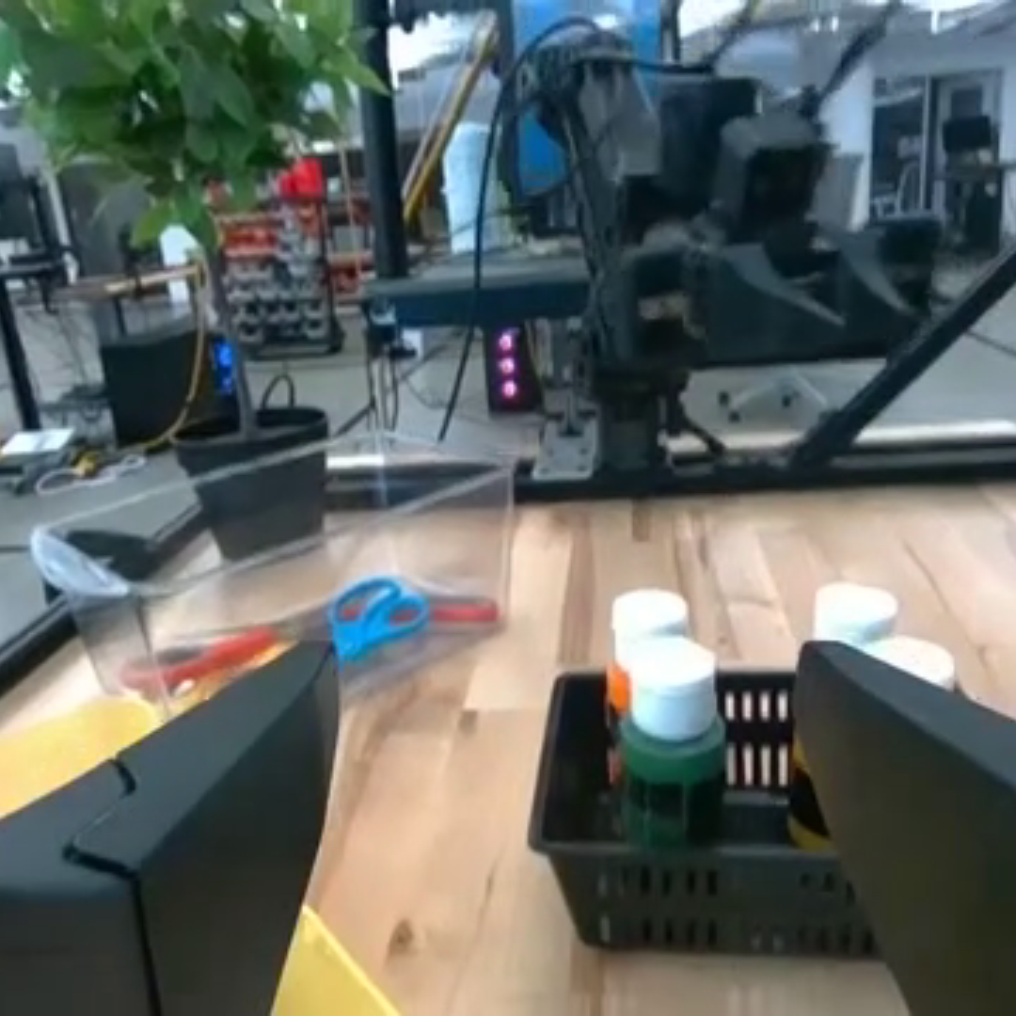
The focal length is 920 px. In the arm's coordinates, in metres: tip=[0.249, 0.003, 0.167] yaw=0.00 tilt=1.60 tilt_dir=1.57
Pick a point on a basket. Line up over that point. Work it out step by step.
Basket: at (706, 898)
Spot straight below the gripper: below the image
Error right in the image ~ 0.042 m
Error up in the image ~ 0.135 m
Image right, in the arm's axes = (cos(yaw), sin(yaw)) = (cos(0.00), sin(0.00)) = (1.000, 0.000)
Image up, in the arm's axes = (-sin(yaw), cos(yaw)) = (0.000, 1.000)
Move = error right * image right + error up * image up = 0.042 * (1.000, 0.000) + 0.135 * (0.000, 1.000) = (0.042, 0.135) m
Target = tip + move = (0.249, 0.003) + (0.042, 0.135) = (0.291, 0.138) m
Length of the move = sqrt(0.042**2 + 0.135**2) = 0.141 m
Lined up before moving (within 0.02 m)? 0.141 >= 0.02, so no
